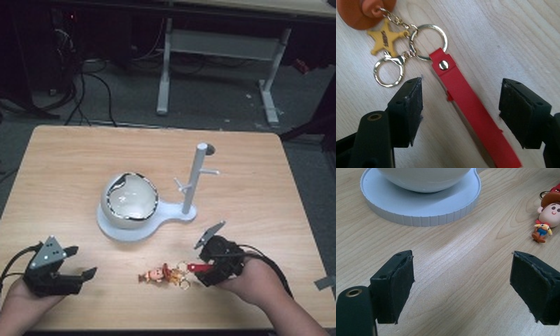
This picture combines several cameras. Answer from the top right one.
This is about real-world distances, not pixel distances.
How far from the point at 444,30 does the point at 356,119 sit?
102 mm

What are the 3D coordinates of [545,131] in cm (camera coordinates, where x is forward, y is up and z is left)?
(7.1, -2.3, -4.6)

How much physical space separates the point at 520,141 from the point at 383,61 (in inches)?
4.37

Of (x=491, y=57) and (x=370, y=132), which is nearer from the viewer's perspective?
(x=370, y=132)

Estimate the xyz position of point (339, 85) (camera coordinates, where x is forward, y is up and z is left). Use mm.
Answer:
(123, -1, 88)

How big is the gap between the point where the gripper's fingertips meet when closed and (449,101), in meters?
0.016

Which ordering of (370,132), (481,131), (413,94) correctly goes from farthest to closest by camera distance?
(481,131)
(413,94)
(370,132)

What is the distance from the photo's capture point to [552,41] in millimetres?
127

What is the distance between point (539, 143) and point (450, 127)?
0.066 meters

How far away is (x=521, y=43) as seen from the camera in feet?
0.415

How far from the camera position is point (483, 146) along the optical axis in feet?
0.408

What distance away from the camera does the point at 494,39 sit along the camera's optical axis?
0.126 metres

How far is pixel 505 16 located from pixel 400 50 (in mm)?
91

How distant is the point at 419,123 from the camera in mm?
90

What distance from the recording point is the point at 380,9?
0.333 feet

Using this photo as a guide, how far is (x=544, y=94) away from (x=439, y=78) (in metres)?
0.089

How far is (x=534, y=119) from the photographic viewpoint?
0.070 m

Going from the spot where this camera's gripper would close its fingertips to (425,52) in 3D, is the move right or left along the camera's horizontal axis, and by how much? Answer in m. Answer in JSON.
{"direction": "left", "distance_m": 0.027}

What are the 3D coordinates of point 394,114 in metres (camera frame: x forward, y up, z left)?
(0.070, -0.014, 0.025)

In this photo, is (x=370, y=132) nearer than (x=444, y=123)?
Yes

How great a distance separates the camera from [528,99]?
0.243ft

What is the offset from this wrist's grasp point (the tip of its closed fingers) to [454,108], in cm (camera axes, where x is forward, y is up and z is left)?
(1.2, -1.3, 0.4)

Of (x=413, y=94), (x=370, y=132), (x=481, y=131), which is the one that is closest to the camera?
(x=370, y=132)

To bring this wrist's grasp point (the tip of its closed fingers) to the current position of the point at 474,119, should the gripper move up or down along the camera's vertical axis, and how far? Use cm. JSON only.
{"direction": "down", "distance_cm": 2.1}

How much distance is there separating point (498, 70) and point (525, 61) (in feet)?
0.080

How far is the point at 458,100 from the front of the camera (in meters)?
0.118
